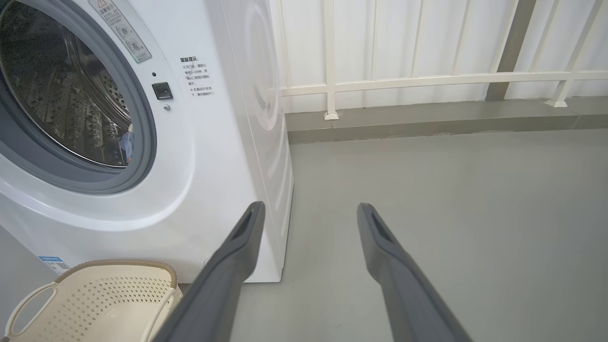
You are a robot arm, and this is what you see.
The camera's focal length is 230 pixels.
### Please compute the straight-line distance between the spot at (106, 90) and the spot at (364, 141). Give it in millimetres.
966

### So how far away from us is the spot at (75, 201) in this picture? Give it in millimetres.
426

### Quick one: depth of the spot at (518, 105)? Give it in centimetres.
114.3

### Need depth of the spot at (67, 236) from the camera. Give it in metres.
0.460

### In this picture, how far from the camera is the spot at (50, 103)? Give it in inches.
18.6

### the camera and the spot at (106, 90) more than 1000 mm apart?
No.

